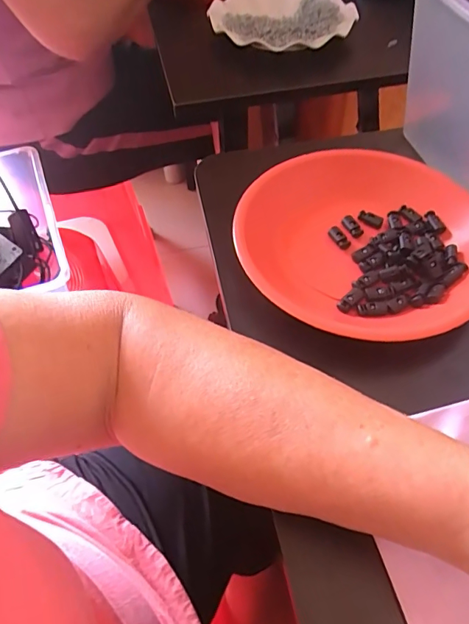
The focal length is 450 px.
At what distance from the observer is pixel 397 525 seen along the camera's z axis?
0.20 meters

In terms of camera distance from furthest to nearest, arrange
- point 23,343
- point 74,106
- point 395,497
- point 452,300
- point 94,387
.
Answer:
point 74,106 → point 452,300 → point 94,387 → point 23,343 → point 395,497

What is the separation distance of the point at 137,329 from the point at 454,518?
17.6 cm

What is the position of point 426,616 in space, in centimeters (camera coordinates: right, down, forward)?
(9.2, 14.5, 21.9)

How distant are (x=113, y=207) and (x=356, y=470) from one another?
2.754 ft

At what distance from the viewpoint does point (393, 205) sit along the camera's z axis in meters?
0.38

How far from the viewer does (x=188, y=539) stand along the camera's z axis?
0.42 metres

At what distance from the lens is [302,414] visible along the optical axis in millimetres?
215

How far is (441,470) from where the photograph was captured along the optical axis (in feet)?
0.60

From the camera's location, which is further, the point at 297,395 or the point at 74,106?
the point at 74,106

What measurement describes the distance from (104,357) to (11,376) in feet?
0.17

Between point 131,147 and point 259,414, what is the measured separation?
2.452 feet

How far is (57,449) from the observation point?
0.26 meters

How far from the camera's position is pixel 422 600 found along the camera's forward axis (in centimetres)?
22.2

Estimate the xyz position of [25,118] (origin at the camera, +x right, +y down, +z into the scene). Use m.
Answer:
(-0.336, -0.312, 0.721)

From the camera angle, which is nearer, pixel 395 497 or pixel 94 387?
pixel 395 497

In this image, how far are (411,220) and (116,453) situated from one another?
0.36 meters

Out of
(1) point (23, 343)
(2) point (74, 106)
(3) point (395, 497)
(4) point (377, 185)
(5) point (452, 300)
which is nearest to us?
(3) point (395, 497)

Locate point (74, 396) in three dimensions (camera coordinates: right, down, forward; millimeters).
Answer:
(-82, 43, 235)

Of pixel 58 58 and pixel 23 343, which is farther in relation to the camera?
pixel 58 58

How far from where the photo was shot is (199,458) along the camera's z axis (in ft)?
0.76

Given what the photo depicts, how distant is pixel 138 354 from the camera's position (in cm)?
24.7

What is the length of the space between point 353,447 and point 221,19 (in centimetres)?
59.0
